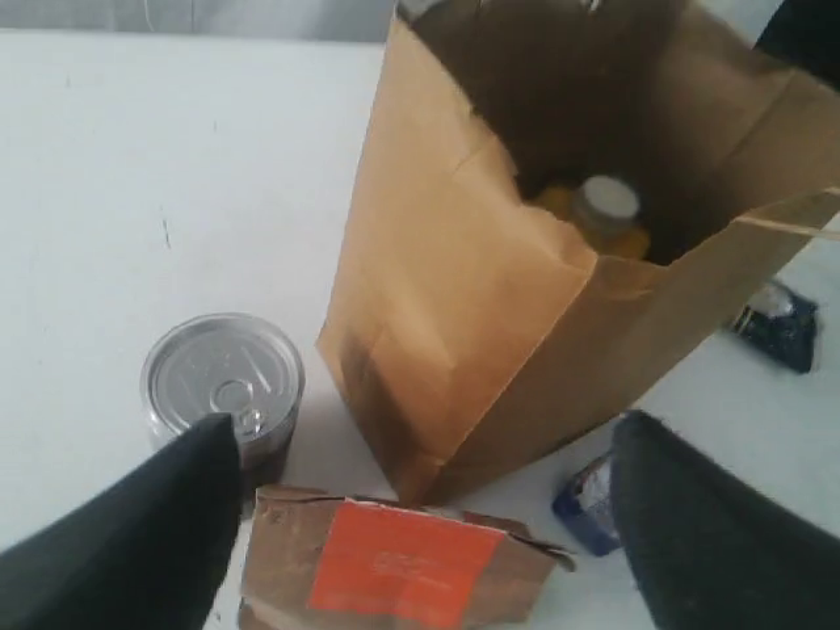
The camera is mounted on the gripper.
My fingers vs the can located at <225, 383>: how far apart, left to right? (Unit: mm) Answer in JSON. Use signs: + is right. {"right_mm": -94}
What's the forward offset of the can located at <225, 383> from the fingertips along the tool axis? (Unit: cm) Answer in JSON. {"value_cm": 17.2}
